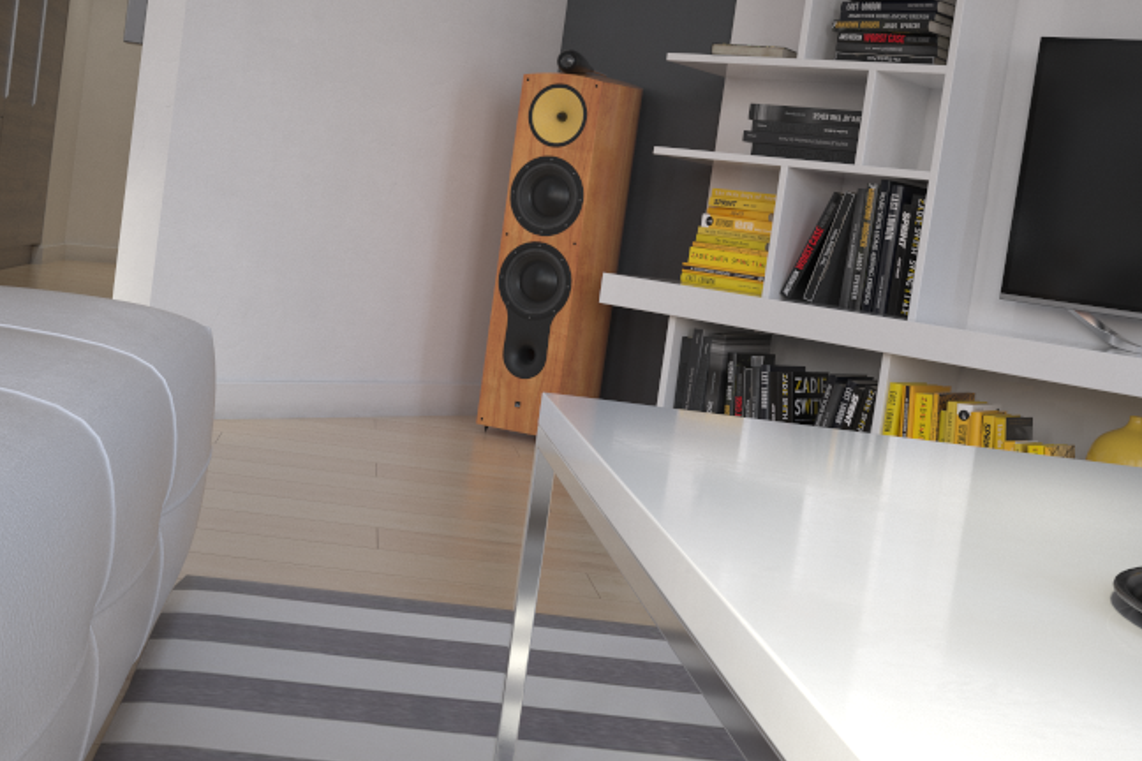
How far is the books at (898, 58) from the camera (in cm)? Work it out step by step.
Endpoints: (836, 55), (946, 60)
Physical size: about 27.5 cm
Size in the image = sqrt((946 - 836)^2 + (60 - 55)^2) = 110 px
Focal length: about 1560 px
Distance = focal length * physical size / size in the image = 1560 * 27.5 / 110 = 390.0 cm
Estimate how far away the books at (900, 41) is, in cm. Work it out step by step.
Endpoints: (836, 38), (949, 42)
Physical size: about 28.2 cm
Size in the image = sqrt((949 - 836)^2 + (42 - 38)^2) = 113 px
Distance = focal length * physical size / size in the image = 1560 * 28.2 / 113 = 389.3 cm
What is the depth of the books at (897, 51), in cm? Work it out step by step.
Endpoints: (835, 50), (945, 55)
Physical size: about 27.4 cm
Size in the image = sqrt((945 - 835)^2 + (55 - 50)^2) = 110 px
Distance = focal length * physical size / size in the image = 1560 * 27.4 / 110 = 388.6 cm
